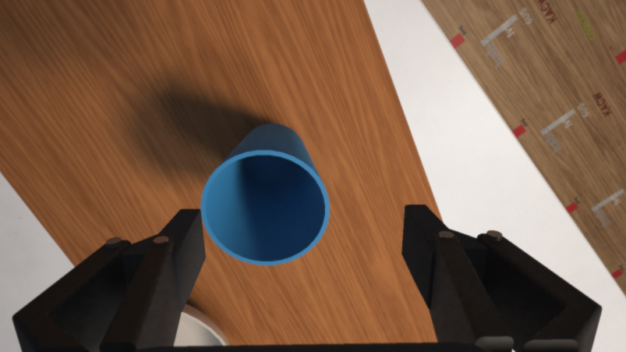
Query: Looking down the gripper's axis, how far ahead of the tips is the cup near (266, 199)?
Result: 16.9 cm
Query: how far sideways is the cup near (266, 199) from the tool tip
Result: 2.9 cm to the left
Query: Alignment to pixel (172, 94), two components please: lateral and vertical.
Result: 10.8 cm to the left / 2.7 cm up
